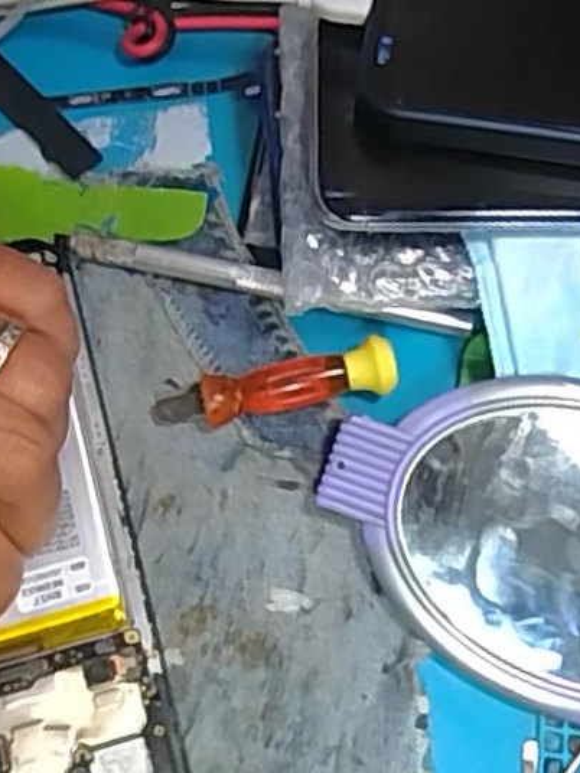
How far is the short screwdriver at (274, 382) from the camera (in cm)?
26.0
